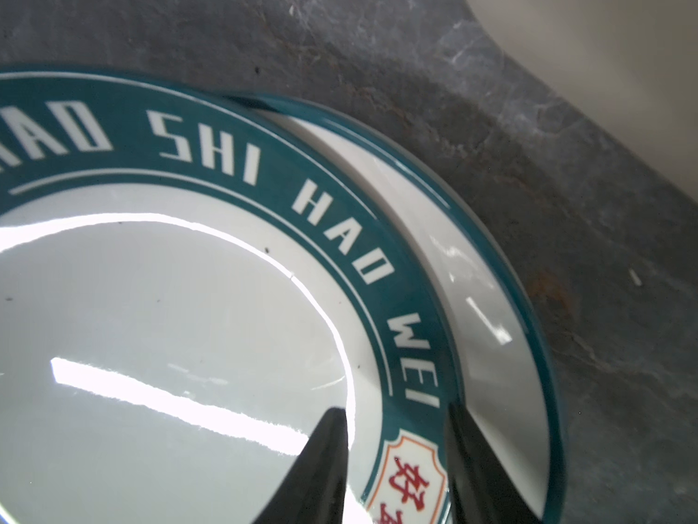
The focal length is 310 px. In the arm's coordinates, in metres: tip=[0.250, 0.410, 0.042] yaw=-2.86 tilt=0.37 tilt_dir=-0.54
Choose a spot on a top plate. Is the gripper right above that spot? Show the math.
Top plate: at (152, 333)
Spot straight below the gripper: (397, 400)
Gap right in the picture ≈ -0.092 m
Gap up in the picture ≈ 0.014 m
Picture right, in the arm's axes = (cos(yaw), sin(yaw)) = (cos(-2.86), sin(-2.86)) = (-0.961, -0.278)
Picture up, in the arm's axes = (-sin(yaw), cos(yaw)) = (0.278, -0.961)
Move = gap right × picture right + gap up × picture up = -0.092 × (-0.961, -0.278) + 0.014 × (0.278, -0.961) = (0.092, 0.012) m
New position = tip + move = (0.250, 0.410) + (0.092, 0.012) = (0.342, 0.422) m
Length of the move = √(0.092² + 0.012²) = 0.093 m
Lined up (within 0.02 m)? 0.093 ≥ 0.02, so no
